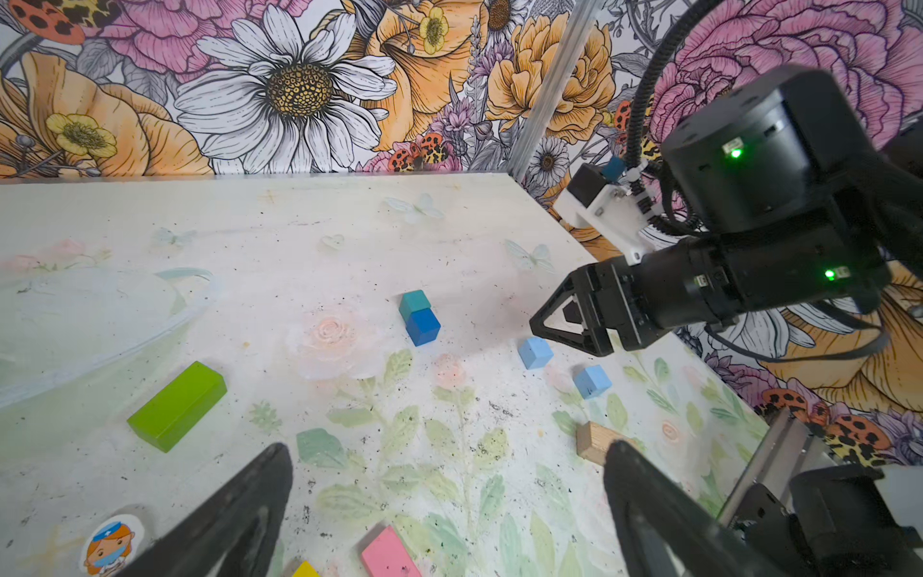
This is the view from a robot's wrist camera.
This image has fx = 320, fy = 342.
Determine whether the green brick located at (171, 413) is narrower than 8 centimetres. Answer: yes
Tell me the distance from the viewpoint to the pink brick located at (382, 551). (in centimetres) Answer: 25.9 centimetres from the camera.
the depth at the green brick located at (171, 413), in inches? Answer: 10.5 inches or so.
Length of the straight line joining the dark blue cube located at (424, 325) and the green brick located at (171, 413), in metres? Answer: approx 0.246 metres
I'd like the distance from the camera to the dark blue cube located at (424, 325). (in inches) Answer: About 16.0 inches from the camera.
